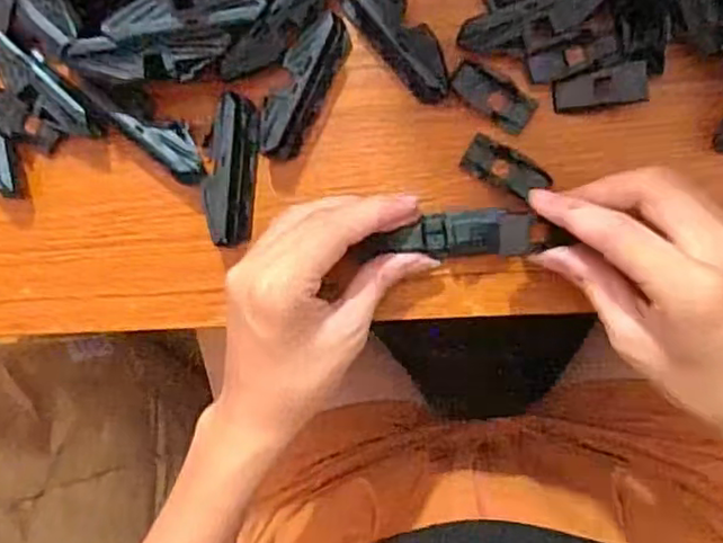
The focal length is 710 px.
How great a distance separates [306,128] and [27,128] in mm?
145

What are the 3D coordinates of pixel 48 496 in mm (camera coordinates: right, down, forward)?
(-336, 242, 764)

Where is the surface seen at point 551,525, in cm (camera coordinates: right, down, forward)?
(11.3, 15.1, 42.3)

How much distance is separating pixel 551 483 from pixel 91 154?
0.338 metres

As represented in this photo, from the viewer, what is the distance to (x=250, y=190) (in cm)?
35.0

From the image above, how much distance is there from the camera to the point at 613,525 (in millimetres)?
425

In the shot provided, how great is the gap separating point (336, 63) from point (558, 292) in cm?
15.2

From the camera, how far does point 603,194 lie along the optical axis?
292 millimetres

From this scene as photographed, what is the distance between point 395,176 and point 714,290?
0.151 metres

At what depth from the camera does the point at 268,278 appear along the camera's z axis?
293 millimetres

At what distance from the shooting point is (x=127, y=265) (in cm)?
36.3

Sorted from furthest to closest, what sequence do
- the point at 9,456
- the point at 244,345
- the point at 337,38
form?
the point at 9,456
the point at 337,38
the point at 244,345

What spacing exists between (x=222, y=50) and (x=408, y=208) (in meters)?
0.110

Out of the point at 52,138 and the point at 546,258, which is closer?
the point at 546,258

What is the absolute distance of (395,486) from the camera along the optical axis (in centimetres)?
45.8

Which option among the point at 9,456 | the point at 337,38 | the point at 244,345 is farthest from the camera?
the point at 9,456

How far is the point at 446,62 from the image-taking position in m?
0.330

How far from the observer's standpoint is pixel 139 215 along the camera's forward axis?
1.180 feet

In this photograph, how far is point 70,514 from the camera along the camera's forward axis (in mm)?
794

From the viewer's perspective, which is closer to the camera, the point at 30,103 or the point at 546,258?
the point at 546,258

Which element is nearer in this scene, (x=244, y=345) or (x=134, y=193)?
(x=244, y=345)

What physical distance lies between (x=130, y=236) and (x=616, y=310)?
235 mm

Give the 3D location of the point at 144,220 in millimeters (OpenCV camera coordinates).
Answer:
(-110, -26, 359)
